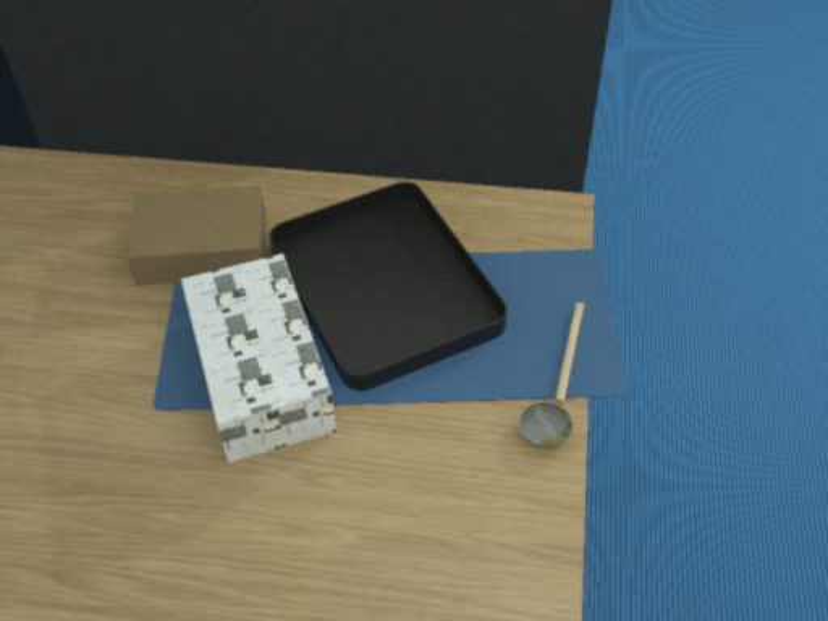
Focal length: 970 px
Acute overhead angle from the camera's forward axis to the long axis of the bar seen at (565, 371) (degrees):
16
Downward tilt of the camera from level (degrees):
50
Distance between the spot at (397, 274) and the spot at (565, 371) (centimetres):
23.8
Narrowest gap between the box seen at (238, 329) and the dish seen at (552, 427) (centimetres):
18.9
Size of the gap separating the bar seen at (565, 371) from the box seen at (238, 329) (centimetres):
23.3
